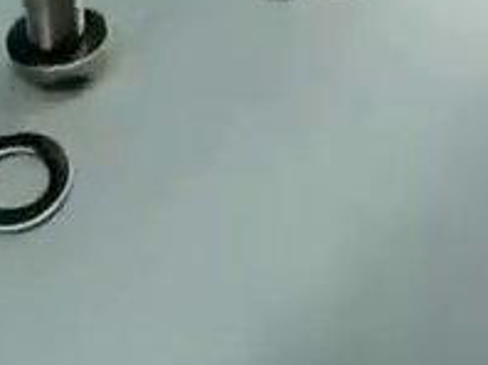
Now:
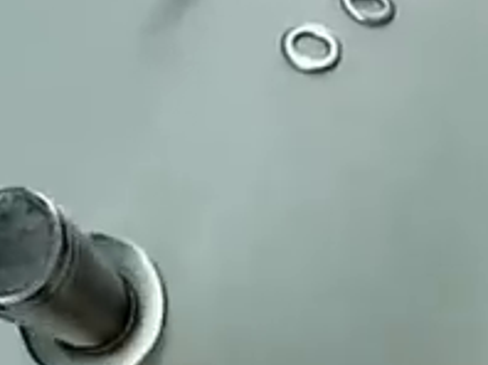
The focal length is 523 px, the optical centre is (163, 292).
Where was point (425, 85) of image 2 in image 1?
[355, 33]
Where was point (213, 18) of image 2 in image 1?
out of view
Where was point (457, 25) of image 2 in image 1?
[403, 16]
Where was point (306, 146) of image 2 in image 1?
[246, 30]
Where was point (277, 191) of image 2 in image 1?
[212, 43]
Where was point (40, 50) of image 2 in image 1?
out of view
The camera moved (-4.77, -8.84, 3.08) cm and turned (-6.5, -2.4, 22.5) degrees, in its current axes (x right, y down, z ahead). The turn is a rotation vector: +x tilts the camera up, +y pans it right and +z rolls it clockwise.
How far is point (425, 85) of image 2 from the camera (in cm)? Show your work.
In image 1: (355, 33)
Lens distortion: too large to triangulate
Depth ~ 14.4 cm
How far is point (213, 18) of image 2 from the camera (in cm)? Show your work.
In image 1: out of view, so can't triangulate
Depth ~ 15.4 cm
